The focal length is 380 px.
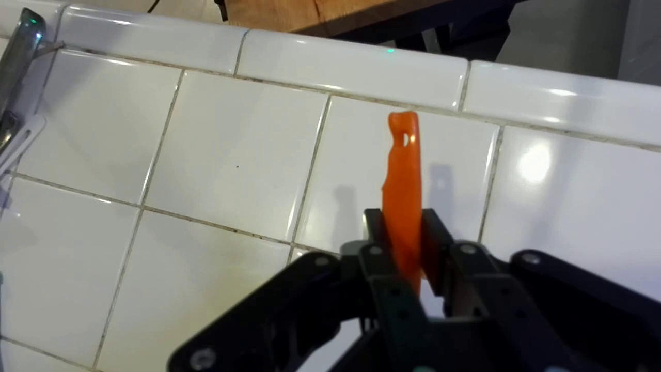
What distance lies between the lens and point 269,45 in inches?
10.50

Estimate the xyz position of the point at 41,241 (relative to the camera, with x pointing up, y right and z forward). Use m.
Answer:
(-0.039, -0.213, 0.277)

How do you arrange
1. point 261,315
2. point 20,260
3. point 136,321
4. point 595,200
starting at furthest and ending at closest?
1. point 20,260
2. point 136,321
3. point 595,200
4. point 261,315

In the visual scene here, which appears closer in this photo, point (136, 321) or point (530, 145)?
point (530, 145)

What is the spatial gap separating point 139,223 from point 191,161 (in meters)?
0.06

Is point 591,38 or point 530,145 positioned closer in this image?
point 530,145

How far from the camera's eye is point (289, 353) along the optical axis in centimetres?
10.2

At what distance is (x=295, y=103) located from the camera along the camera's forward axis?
0.846ft

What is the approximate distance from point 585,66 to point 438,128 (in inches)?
40.07

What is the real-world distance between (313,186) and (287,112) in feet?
0.18

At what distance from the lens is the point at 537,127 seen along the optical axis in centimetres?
22.9

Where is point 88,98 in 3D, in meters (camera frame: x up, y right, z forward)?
(0.068, -0.186, 0.287)

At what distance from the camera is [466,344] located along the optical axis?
8.8 centimetres

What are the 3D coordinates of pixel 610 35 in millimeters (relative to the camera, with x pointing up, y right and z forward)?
(406, 736, 1008)

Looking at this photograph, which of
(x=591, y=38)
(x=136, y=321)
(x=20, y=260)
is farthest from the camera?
(x=591, y=38)

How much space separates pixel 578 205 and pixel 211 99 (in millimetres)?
245

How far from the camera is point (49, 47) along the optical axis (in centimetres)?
29.6

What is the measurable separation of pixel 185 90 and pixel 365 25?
231mm

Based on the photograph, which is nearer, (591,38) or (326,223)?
(326,223)

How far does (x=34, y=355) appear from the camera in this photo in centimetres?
26.4

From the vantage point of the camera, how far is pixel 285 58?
263 mm

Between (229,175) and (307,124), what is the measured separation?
0.06 m

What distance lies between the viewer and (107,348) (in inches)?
10.07
